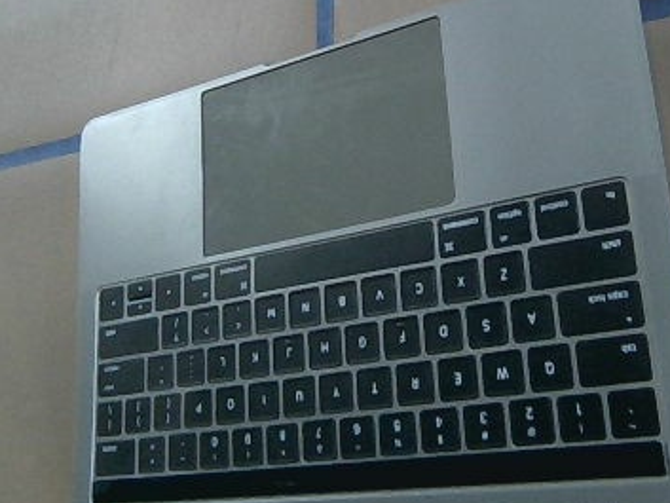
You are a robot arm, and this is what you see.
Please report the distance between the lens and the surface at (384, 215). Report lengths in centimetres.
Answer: 37.1cm.
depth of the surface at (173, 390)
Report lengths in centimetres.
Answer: 42.3cm.
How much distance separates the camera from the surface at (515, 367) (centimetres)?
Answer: 32.6cm.
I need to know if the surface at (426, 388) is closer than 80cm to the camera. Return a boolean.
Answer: True
